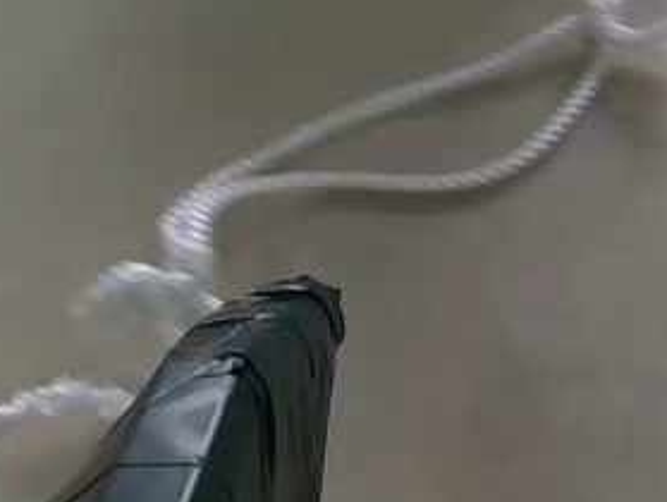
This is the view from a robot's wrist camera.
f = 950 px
Operator: Which is closer to the camera if you compare point x=209, y=173 and point x=658, y=233?
Robot: point x=658, y=233
Operator: Which one is closer up, point x=65, y=180 or point x=398, y=278?
Robot: point x=398, y=278
Operator: If you measured straight from point x=209, y=173 to point x=65, y=180 with a ruler, what would you get? Report lengths in centimetres.
Robot: 2.5 centimeters
Operator: If I'm looking through this camera, how far away is point x=531, y=144? Report lengths in centimetres.
Robot: 14.9 centimeters
Operator: Which object, point x=515, y=486 or point x=27, y=170, has more distance to the camera?
Robot: point x=27, y=170
